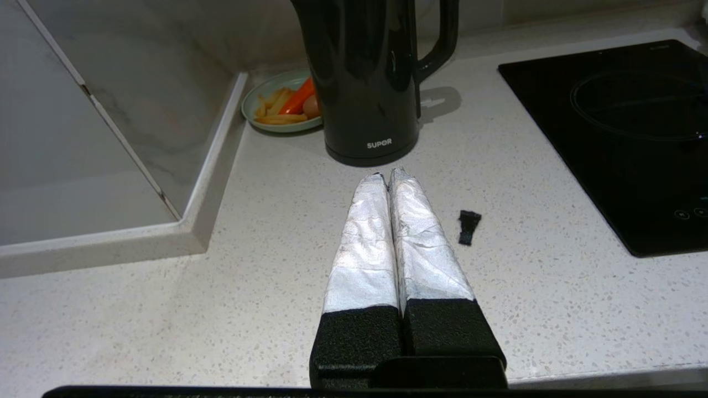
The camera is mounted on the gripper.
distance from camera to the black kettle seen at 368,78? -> Its depth is about 417 millimeters.
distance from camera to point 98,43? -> Its depth is about 314 millimeters.
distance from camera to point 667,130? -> Its depth is about 456 millimeters.
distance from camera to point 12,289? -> Its depth is about 434 millimeters.
